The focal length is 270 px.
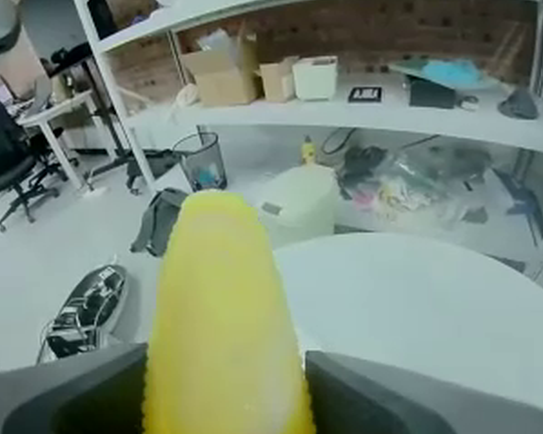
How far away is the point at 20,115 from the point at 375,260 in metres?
3.646

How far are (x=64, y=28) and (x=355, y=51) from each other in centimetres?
173.8

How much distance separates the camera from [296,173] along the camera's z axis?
0.966 meters

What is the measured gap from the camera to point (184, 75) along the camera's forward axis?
1.624m

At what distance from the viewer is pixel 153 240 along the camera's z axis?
1.277m

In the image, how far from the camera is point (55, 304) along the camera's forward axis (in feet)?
3.758

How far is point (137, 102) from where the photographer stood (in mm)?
1396

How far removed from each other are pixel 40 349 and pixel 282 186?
43.48 inches

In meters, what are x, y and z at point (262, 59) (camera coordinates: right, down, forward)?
(-0.024, -0.641, 1.024)

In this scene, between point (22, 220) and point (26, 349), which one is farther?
point (22, 220)

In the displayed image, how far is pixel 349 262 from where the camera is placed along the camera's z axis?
12.10 inches

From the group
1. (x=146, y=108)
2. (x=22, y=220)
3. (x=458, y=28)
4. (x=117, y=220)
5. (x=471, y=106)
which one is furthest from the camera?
(x=22, y=220)

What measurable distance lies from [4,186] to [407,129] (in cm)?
270.1

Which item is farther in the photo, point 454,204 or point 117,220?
point 117,220

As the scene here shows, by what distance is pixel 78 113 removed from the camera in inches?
91.77

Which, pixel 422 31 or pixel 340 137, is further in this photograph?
pixel 340 137

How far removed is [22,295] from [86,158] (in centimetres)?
189.6

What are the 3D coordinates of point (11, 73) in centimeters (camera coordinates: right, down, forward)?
(-360.5, -208.6, 258.3)

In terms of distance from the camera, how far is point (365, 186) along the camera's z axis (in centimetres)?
114.7

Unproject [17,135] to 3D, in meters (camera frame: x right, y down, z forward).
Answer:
(-2.254, -0.752, 1.784)

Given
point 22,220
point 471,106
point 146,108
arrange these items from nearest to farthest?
point 471,106
point 146,108
point 22,220

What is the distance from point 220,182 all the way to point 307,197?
0.610 meters

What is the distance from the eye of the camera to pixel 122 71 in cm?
184.9
